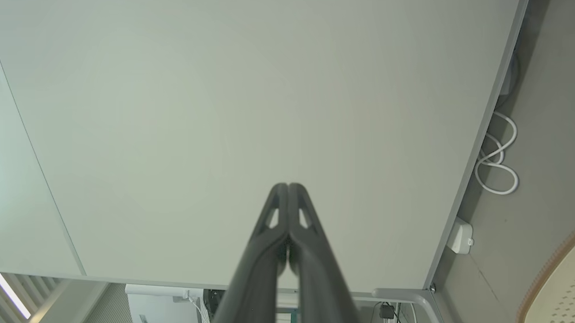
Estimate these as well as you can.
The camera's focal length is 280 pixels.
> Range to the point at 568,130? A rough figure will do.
About 0.51 meters
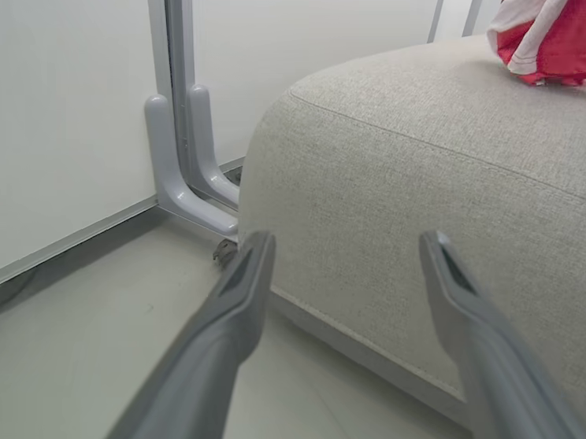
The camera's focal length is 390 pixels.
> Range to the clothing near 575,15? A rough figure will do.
About 0.32 meters
